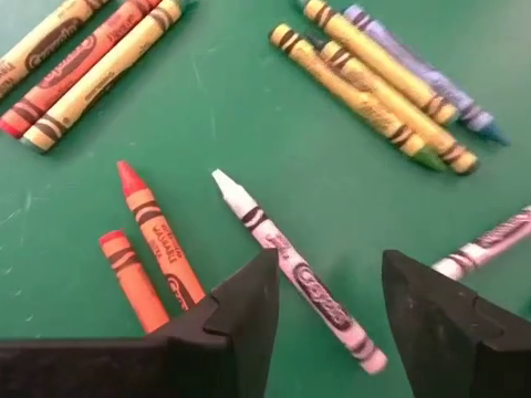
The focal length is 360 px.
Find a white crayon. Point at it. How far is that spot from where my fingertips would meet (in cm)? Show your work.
Where the fingertips would meet: at (332, 264), depth ≈ 11.0 cm
White crayon: at (344, 326), depth ≈ 12.7 cm
Ahead = object depth − fingertip depth = 12.7 − 11.0 = 1.7 cm
Right of the fingertips ≈ 0.6 cm
Down from the fingertips ≈ 2.5 cm
Distance = √(ahead² + right² + down²) = √(1.7² + 0.6² + 2.5²) = 3.1 cm
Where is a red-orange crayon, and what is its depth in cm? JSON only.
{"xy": [127, 269], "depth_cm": 12.1}
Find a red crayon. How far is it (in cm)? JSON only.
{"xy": [20, 117], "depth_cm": 12.8}
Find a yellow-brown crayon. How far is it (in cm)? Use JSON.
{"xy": [56, 28], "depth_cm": 13.8}
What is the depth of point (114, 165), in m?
0.135
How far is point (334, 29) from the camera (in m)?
0.152
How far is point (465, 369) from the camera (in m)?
0.063
